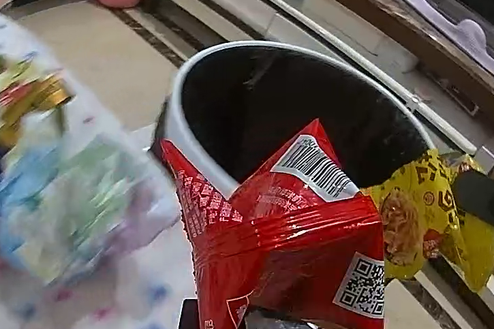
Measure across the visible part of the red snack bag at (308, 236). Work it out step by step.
Real size ≈ 4.4 cm
Edge pixels: (193, 254), (381, 225)
Apparent size = √((381 − 193)² + (254 − 225)²) = 190 px
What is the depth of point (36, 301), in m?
0.18
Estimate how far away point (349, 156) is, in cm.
35.7
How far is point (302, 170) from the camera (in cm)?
10.5
